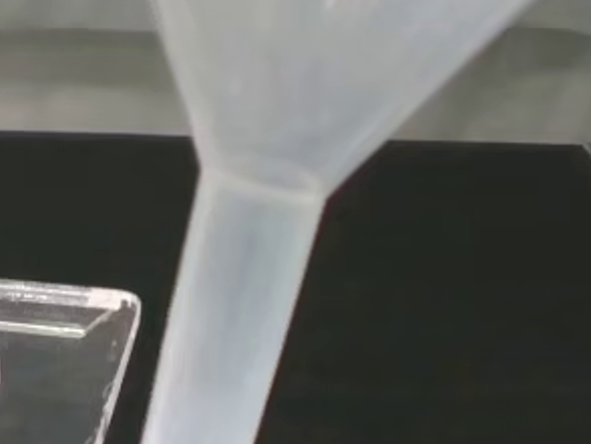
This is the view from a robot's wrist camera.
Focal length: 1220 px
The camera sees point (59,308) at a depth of twenty-three centimetres.
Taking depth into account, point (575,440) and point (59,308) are thirty-six centimetres apart.
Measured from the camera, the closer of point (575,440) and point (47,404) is point (47,404).
